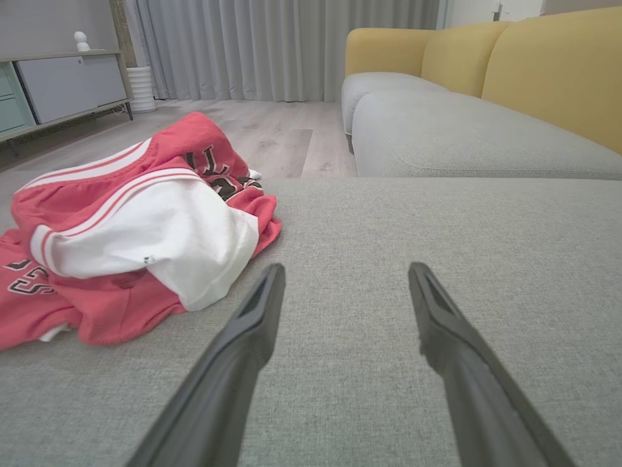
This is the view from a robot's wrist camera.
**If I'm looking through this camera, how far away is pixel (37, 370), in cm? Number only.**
19

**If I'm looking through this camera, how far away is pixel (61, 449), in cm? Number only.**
15

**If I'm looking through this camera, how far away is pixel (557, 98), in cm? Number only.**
94

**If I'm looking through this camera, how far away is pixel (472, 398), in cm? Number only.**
6

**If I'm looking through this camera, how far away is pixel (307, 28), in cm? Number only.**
327

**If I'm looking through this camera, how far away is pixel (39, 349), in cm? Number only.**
20

